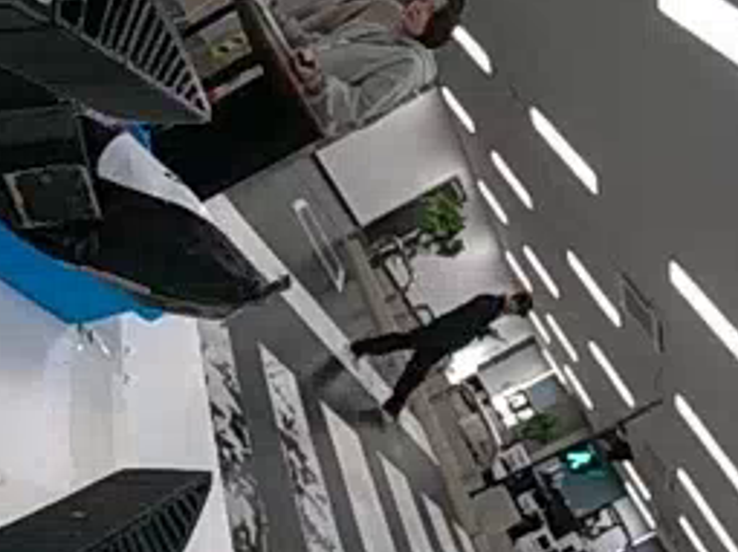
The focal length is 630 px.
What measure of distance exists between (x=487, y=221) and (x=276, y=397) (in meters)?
5.331

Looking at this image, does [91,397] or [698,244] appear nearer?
[91,397]

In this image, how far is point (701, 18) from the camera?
272.4 cm

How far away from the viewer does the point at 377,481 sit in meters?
4.232

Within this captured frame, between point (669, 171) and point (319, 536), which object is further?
point (669, 171)

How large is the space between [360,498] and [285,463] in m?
0.964

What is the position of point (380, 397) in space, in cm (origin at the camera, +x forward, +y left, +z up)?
(594.6, -12.4, -115.2)

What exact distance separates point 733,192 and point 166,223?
3665 mm

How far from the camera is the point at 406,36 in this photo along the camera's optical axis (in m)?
2.337

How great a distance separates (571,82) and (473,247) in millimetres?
3669

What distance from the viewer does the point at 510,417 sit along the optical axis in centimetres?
793.2

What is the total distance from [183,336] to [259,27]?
143.9 centimetres

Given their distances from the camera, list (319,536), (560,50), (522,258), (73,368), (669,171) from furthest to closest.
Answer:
(522,258), (560,50), (669,171), (319,536), (73,368)

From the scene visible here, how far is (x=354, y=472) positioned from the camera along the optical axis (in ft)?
12.720

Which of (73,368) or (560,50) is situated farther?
(560,50)

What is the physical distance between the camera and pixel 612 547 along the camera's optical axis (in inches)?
366.65

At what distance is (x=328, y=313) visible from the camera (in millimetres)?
5903

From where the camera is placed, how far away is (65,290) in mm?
529

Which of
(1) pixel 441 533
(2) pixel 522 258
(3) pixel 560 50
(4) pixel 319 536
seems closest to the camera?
(4) pixel 319 536

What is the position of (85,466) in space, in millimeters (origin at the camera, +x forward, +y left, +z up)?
(496, 213, -145)

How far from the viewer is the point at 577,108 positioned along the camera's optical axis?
4733 millimetres

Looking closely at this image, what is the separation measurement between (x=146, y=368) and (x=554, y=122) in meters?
5.194

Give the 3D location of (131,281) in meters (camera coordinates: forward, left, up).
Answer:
(0.240, 0.086, -0.002)
